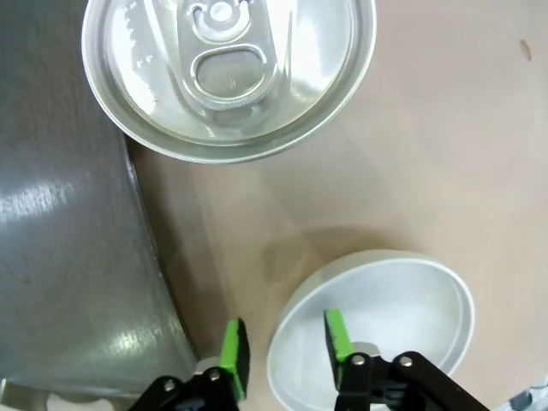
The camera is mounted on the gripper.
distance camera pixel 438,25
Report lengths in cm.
14.9 cm.
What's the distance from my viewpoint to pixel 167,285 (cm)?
16.9 cm.
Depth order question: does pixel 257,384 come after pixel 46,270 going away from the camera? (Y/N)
Y.
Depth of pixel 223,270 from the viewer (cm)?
17.4 cm.
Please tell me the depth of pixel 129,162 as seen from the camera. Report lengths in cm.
14.5 cm.
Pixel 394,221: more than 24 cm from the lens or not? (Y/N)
N.
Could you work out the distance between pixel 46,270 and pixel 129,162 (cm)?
9.1 cm.
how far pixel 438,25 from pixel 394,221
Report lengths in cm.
13.0 cm.
